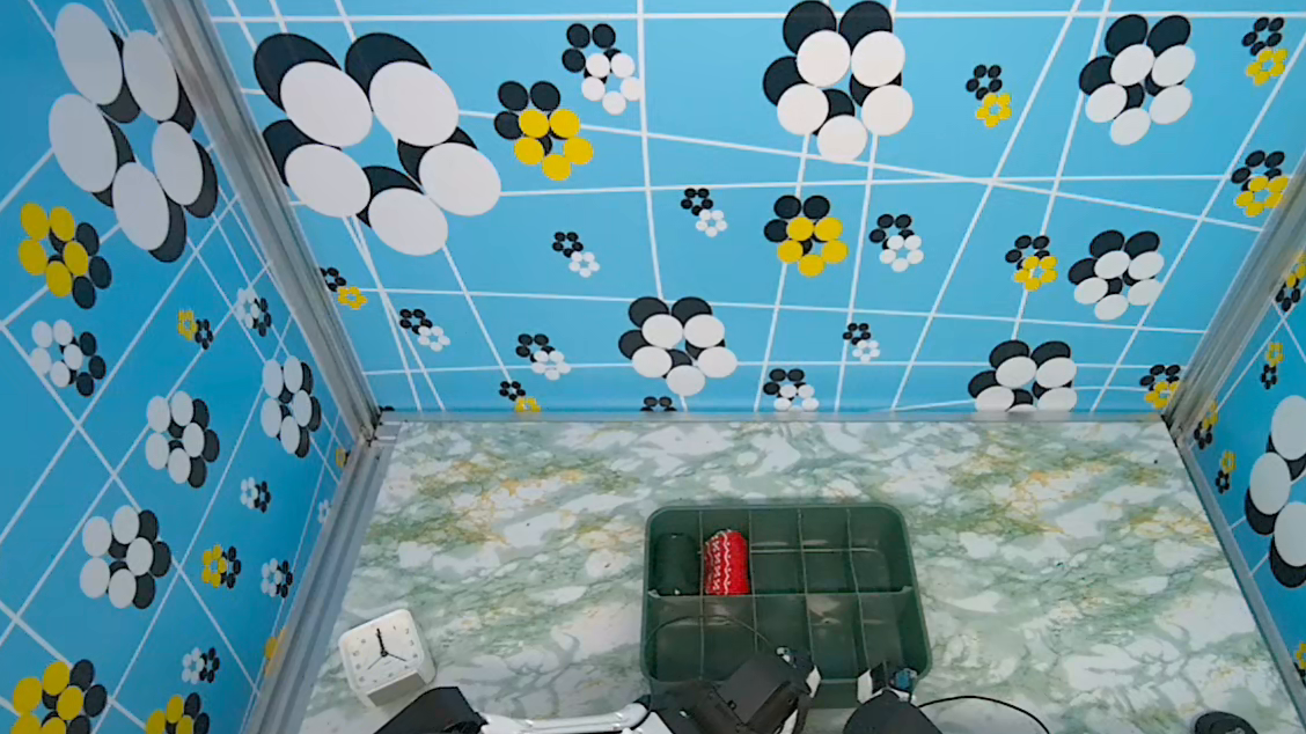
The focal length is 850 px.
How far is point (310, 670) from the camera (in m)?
0.996
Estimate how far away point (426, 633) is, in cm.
100.7
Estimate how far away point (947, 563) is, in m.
1.070
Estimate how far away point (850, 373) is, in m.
1.212
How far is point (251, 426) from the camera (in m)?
0.991
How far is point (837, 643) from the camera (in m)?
1.001
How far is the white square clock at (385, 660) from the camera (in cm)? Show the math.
Endpoints: (343, 676), (427, 644)
Physical size ≈ 9.7 cm
Size in the image = sqrt((427 - 343)^2 + (676 - 644)^2) = 90 px
Distance from the camera = focal length * physical size / size in the image = 850 * 9.7 / 90 = 91.6 cm
